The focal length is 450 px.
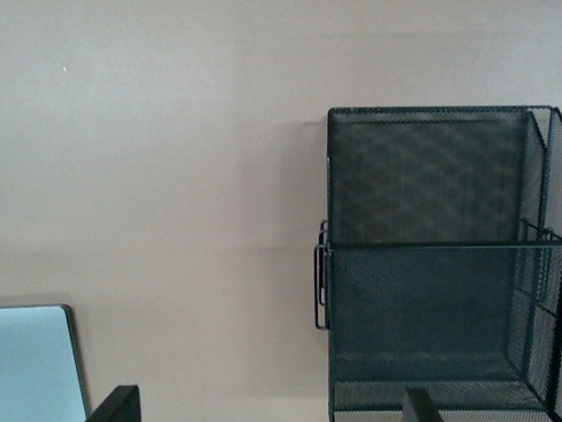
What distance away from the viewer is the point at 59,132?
58.3cm

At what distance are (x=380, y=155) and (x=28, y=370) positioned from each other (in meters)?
0.57

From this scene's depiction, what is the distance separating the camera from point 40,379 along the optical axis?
63.2 cm

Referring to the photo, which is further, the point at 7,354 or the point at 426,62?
the point at 7,354

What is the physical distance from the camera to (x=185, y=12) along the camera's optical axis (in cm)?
54.8

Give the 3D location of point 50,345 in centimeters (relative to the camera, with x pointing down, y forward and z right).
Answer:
(18.7, 62.2, -32.0)

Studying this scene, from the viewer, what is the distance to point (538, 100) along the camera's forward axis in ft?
1.73

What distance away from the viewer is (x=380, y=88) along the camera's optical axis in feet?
1.78

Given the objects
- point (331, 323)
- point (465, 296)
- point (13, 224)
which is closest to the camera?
point (331, 323)

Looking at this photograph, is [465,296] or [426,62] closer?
[426,62]

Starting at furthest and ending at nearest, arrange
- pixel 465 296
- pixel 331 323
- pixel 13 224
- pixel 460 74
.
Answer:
pixel 13 224
pixel 465 296
pixel 460 74
pixel 331 323

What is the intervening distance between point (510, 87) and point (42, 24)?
1.872ft

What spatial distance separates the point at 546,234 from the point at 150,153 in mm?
481

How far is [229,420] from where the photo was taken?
631mm

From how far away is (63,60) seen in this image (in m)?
0.57

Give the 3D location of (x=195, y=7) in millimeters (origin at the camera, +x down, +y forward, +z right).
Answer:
(-240, 546, -101)

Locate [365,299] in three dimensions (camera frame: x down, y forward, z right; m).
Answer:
(0.117, 0.583, 0.113)

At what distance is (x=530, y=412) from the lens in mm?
459

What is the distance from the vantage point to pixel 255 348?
24.01 inches

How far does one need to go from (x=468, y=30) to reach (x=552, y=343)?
367 millimetres

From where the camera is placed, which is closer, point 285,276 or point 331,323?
point 331,323

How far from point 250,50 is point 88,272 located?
14.22 inches

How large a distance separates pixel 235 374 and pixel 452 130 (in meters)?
0.43
